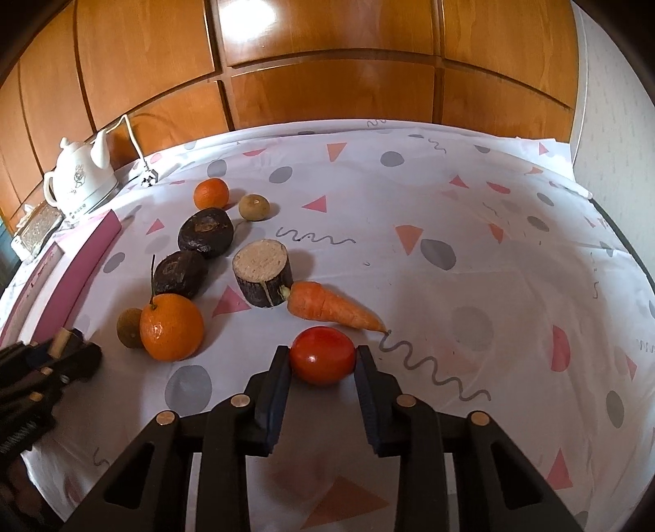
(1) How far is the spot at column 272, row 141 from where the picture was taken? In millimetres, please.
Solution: 360
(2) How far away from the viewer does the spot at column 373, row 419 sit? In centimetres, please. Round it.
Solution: 7
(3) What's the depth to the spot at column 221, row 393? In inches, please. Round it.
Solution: 5
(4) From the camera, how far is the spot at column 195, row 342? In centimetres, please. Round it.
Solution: 12
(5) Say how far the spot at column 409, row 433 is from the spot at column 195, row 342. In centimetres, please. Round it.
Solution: 11
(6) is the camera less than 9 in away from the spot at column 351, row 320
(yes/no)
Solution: yes
